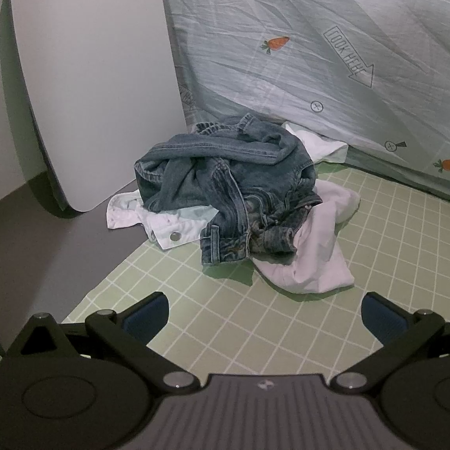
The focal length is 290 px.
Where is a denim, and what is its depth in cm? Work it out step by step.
Position in the image: (246, 167)
Opposite edges: (145, 207), (315, 175)
Span in the image = √((315 − 145)² + (207 − 175)²) = 173 px
Real span ≈ 29.0 cm
Distance from the camera = focal length × real span / span in the image = 290 × 29.0 / 173 = 48.6 cm
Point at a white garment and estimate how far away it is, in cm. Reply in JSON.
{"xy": [318, 268], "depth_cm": 38.1}
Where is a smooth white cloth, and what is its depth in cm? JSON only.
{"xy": [320, 148], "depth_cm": 58.4}
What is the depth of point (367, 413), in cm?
4.8
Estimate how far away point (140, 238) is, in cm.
45.1
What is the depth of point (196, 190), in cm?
42.9
